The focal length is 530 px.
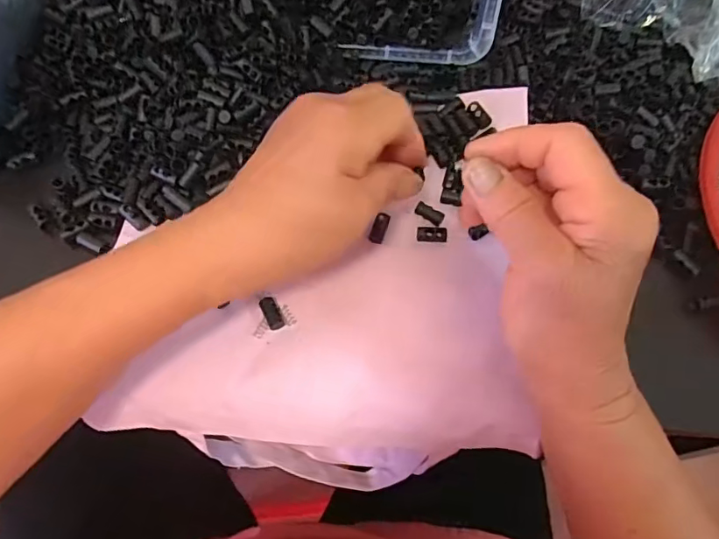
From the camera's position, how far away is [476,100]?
35.0cm

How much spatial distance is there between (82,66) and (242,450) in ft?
0.94

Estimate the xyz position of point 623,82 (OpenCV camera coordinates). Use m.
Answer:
(0.178, -0.126, 0.355)

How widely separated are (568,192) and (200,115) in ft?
0.79

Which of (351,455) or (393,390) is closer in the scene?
(393,390)

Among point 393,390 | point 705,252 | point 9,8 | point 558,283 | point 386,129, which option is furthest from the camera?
point 9,8

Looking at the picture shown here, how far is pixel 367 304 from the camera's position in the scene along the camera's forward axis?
1.005 ft

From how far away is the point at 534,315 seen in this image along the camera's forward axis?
0.22 meters

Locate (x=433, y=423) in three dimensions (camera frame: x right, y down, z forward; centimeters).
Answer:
(4.0, 8.3, 28.4)

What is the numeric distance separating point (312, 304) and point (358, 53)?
19.2cm

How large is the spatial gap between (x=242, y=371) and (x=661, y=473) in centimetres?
20.8

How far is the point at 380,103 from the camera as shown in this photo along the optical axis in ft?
0.81

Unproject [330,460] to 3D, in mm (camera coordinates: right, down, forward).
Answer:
(-22, 144, 397)

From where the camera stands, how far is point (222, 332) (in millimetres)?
295

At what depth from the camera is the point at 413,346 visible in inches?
11.37

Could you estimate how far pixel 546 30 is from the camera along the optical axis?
393 millimetres

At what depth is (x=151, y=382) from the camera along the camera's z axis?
0.28 meters

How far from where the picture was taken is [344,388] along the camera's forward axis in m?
0.29

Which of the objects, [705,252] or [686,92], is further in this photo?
[686,92]

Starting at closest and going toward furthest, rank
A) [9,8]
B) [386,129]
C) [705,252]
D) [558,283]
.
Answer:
[558,283] < [386,129] < [705,252] < [9,8]

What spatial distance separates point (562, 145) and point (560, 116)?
154mm

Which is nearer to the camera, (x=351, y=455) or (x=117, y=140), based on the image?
(x=117, y=140)

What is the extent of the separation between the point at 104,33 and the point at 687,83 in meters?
0.40
